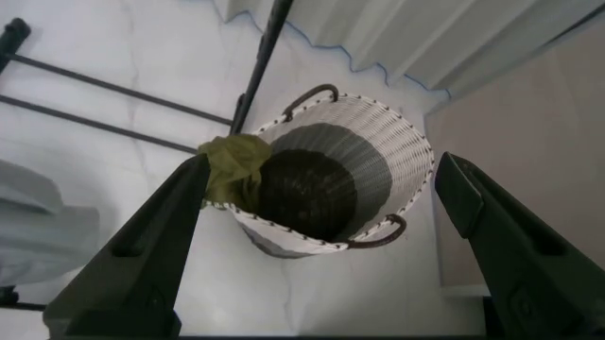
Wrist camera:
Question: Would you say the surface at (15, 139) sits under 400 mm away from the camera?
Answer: No.

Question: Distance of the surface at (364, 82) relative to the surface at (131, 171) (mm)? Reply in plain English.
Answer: From the surface at (131, 171) to the surface at (364, 82) it is 1031 mm.

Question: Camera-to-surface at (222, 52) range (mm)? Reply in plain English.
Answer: The surface at (222, 52) appears at a camera distance of 1190 mm.

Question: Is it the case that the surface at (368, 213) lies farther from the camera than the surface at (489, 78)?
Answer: No.

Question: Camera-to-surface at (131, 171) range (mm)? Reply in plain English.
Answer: In this image, the depth of the surface at (131, 171) is roughly 927 mm.

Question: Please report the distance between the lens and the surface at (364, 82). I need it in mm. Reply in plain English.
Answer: The camera sees the surface at (364, 82) at a depth of 1410 mm.

